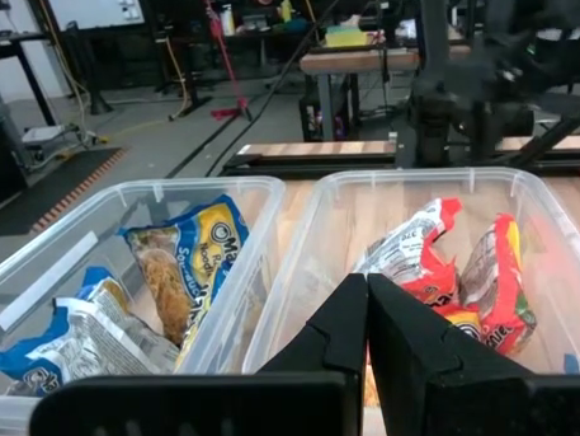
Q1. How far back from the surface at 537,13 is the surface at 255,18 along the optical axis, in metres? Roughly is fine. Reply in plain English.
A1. Estimated 3.6 m.

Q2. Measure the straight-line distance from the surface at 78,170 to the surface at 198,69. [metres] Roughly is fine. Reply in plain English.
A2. Around 2.0 m.

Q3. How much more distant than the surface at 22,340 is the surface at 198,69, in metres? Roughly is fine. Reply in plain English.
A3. My estimate is 4.6 m.

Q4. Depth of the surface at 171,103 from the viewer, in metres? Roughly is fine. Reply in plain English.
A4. Looks like 5.0 m.

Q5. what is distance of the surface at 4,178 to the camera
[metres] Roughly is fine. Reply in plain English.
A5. Estimated at 3.2 m.

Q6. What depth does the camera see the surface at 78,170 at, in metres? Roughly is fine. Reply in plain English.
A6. 3.5 m from the camera.

